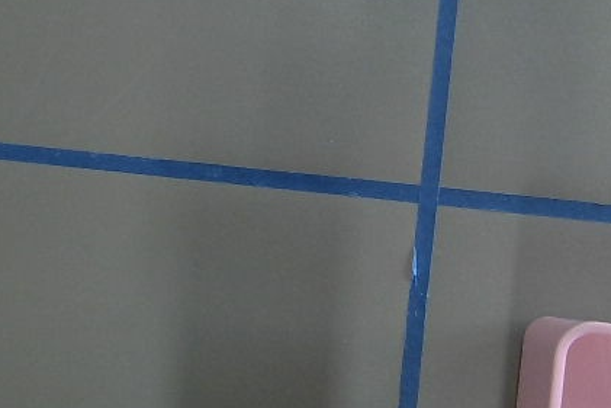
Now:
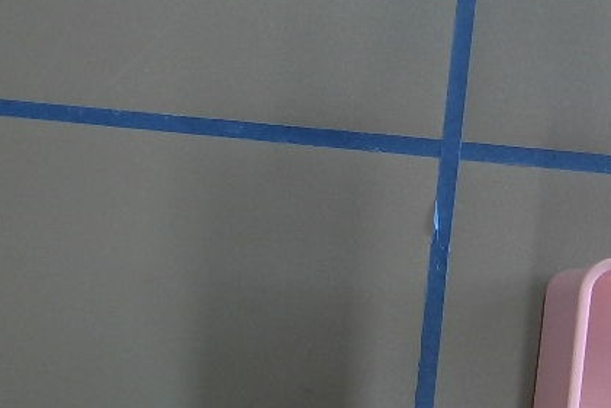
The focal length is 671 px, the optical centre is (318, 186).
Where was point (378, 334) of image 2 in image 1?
[356, 380]
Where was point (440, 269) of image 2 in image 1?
[418, 315]
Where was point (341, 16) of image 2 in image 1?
[320, 60]
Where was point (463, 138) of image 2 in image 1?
[441, 184]
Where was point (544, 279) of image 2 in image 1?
[522, 326]
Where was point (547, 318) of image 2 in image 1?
[525, 367]
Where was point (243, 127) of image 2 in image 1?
[221, 170]
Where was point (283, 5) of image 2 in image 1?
[262, 48]
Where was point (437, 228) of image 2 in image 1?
[415, 274]
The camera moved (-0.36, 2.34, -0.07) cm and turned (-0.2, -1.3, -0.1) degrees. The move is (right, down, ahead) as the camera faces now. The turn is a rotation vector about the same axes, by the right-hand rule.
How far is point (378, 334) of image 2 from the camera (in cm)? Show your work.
Match in image 1: (356, 380)
Lens distortion: small
With the camera's turn undone = (356, 380) rotated by (0.2, 1.3, 0.1) degrees = (371, 378)
Shift in y = 378 - 334 = 44 px
Pixels from centre = 378 - 186 = 192 px
Depth = (focal length * move down - pixels from centre * move ahead) / shift = (671 * 2.34 - 192 * (-0.07)) / 44 = (1570.14 - (-13.44)) / 44 = 1583.58 / 44 = 36.0 cm
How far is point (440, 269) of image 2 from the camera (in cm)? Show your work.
Match in image 1: (418, 315)
Lens distortion: small
With the camera's turn undone = (418, 315) rotated by (0.2, 1.3, 0.1) degrees = (433, 313)
Shift in y = 313 - 269 = 44 px
Pixels from centre = 313 - 186 = 127 px
Depth = (focal length * move down - pixels from centre * move ahead) / shift = (671 * 2.34 - 127 * (-0.07)) / 44 = (1570.14 - (-8.89)) / 44 = 1579.03 / 44 = 35.9 cm
